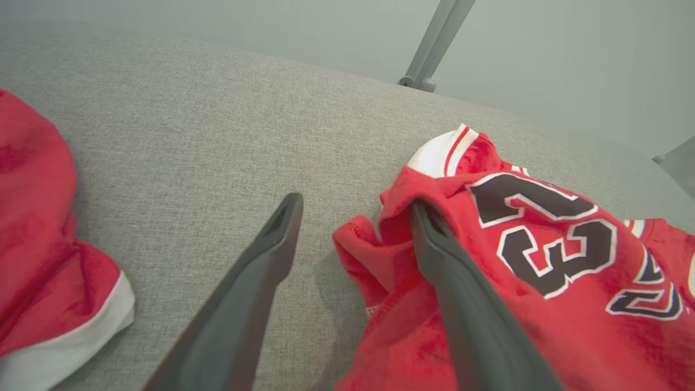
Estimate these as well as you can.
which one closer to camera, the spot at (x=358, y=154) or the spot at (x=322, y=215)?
The spot at (x=322, y=215)
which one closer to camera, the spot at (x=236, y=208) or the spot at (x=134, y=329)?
The spot at (x=134, y=329)
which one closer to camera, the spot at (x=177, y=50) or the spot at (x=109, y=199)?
The spot at (x=109, y=199)
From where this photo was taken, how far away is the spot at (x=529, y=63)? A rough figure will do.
591 millimetres
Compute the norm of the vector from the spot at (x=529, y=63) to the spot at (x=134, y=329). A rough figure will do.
781 millimetres
